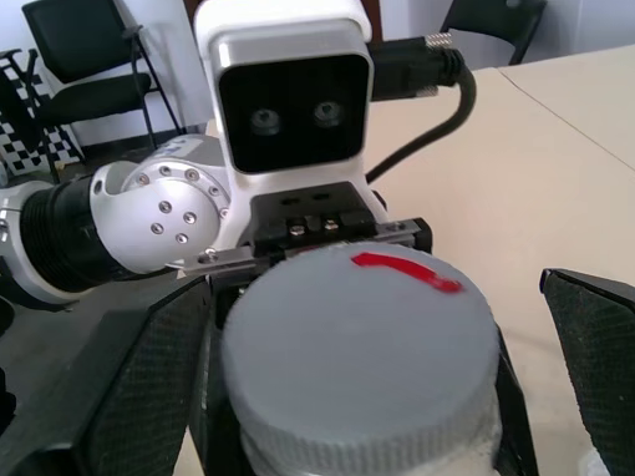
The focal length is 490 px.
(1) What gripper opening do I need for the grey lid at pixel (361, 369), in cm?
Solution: 4.4
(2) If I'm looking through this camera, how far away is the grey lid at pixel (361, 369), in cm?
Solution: 7.5
